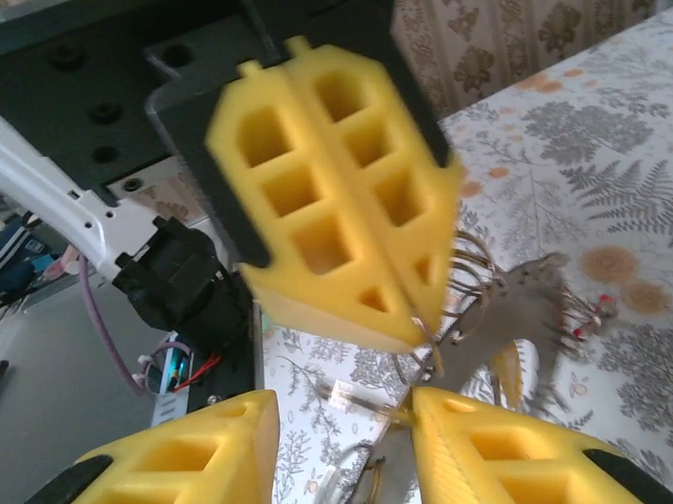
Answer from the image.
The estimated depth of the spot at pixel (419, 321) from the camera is 8.2 centimeters.
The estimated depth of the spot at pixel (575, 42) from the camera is 65.5 centimeters.
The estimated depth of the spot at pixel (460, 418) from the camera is 7.4 centimeters.
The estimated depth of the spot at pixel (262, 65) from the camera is 7.9 centimeters.
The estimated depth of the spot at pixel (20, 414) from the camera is 52.3 centimeters.
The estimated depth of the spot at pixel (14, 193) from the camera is 32.6 centimeters.
